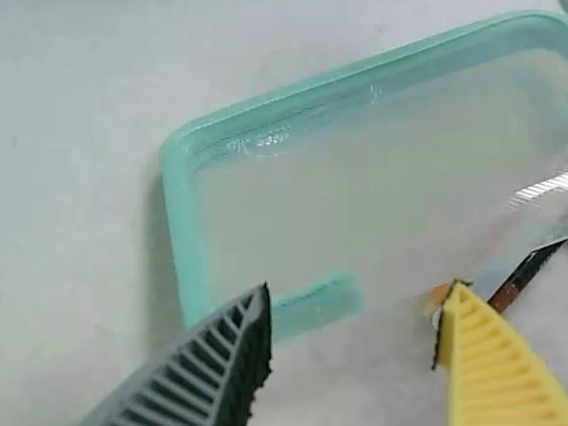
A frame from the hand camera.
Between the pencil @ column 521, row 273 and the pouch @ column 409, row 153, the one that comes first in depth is the pencil.
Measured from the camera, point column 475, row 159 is 259 mm away.
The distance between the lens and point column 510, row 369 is 102 mm.
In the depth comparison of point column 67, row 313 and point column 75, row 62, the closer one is point column 67, row 313.
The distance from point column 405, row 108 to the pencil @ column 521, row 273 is 104 mm.
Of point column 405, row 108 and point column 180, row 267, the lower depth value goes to point column 180, row 267.
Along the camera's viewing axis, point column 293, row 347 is 221 mm out.
